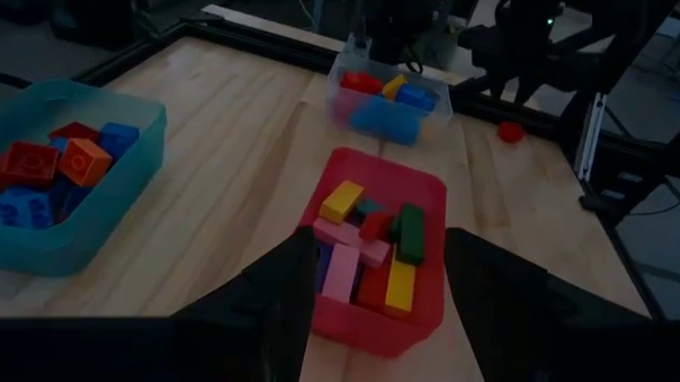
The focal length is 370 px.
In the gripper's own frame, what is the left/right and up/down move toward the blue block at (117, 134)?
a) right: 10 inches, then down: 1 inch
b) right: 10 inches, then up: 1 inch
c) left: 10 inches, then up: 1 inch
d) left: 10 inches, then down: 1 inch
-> d)
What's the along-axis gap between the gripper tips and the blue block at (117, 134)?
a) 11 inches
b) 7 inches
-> a)
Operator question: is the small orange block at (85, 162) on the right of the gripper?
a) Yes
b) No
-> b)
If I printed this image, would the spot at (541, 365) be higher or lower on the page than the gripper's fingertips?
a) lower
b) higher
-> a)
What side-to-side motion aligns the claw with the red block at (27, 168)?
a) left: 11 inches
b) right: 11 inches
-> a)
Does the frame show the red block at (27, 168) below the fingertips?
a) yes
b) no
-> b)
